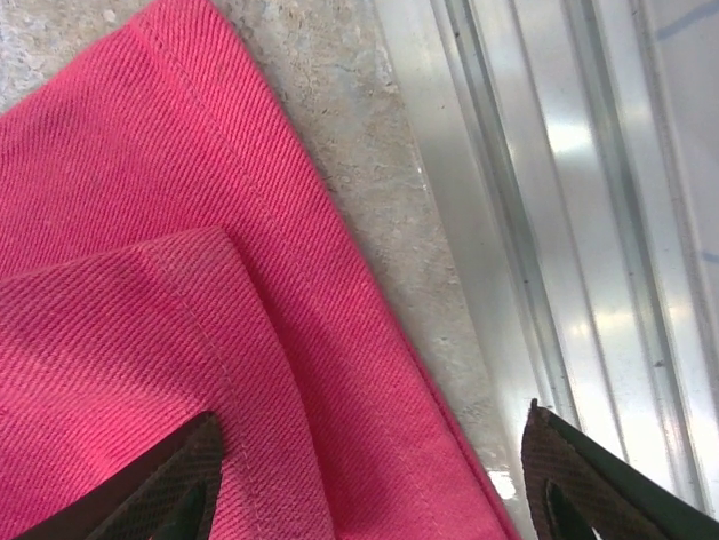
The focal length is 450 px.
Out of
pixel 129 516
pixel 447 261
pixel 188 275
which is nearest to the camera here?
pixel 129 516

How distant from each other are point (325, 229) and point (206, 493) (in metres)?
0.061

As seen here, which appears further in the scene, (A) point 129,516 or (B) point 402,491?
(B) point 402,491

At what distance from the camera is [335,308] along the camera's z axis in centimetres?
11.4

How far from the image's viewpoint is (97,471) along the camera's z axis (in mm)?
100

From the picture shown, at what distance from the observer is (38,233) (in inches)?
4.75

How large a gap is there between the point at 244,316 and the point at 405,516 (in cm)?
7.8

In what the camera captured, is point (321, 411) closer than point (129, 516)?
No

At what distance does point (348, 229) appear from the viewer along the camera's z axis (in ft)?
0.378

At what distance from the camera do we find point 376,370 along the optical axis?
0.390 ft

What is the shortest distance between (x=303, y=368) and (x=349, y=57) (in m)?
0.077

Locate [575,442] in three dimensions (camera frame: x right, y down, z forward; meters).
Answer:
(0.036, 0.029, 0.074)

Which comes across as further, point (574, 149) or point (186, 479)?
point (574, 149)

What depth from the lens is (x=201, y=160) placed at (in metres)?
0.108

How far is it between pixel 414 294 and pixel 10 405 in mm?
91

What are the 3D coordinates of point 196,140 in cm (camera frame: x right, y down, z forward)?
(-4.0, -3.1, 10.9)

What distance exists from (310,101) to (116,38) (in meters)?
0.048

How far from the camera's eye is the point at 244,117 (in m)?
0.106

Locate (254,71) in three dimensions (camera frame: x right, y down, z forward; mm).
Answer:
(-25, -47, 105)

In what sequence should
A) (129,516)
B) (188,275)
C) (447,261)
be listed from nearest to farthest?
(129,516)
(188,275)
(447,261)

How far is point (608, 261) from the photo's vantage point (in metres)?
0.118

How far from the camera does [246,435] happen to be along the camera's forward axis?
93 mm

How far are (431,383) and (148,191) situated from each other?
8.8cm
